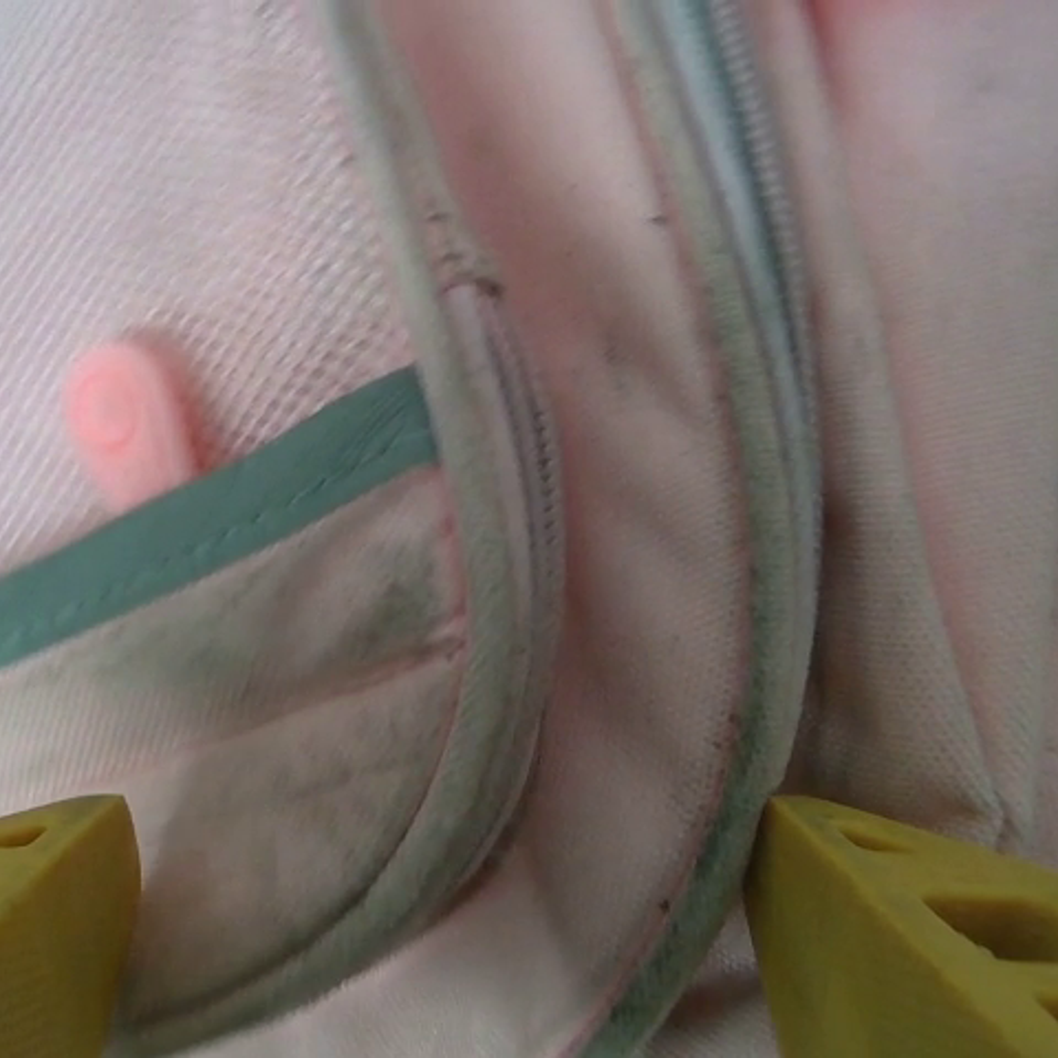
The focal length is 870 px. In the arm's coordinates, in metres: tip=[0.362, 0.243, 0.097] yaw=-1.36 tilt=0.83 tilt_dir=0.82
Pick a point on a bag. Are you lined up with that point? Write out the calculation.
Bag: pixel (697, 490)
Where the gripper would land, going straight down: (442, 836)
Gap right in the picture ≈ 0.028 m
Gap up in the picture ≈ 0.036 m
Picture right, in the arm's axes = (cos(yaw), sin(yaw)) = (cos(-1.36), sin(-1.36)) = (0.209, -0.978)
Picture up, in the arm's axes = (-sin(yaw), cos(yaw)) = (0.978, 0.209)
Move = gap right × picture right + gap up × picture up = 0.028 × (0.209, -0.978) + 0.036 × (0.978, 0.209) = (0.041, -0.020) m
Target = tip + move = (0.362, 0.243) + (0.041, -0.020) = (0.403, 0.223) m
Length of the move = √(0.041² + (-0.020)²) = 0.046 m
Lined up (within 0.02 m)? 0.046 ≥ 0.02, so no
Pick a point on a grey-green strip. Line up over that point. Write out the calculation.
Grey-green strip: pixel (364, 439)
Where the gripper would land, going straight down: (442, 836)
Gap right in the picture ≈ 0.000 m
Gap up in the picture ≈ 0.040 m
Picture right, in the arm's axes = (cos(yaw), sin(yaw)) = (cos(-1.36), sin(-1.36)) = (0.209, -0.978)
Picture up, in the arm's axes = (-sin(yaw), cos(yaw)) = (0.978, 0.209)
Move = gap right × picture right + gap up × picture up = 0.000 × (0.209, -0.978) + 0.040 × (0.978, 0.209) = (0.039, 0.008) m
Target = tip + move = (0.362, 0.243) + (0.039, 0.008) = (0.401, 0.251) m
Length of the move = √(0.039² + 0.008²) = 0.040 m
Lined up to begin with (within 0.02 m)? 0.040 ≥ 0.02, so no
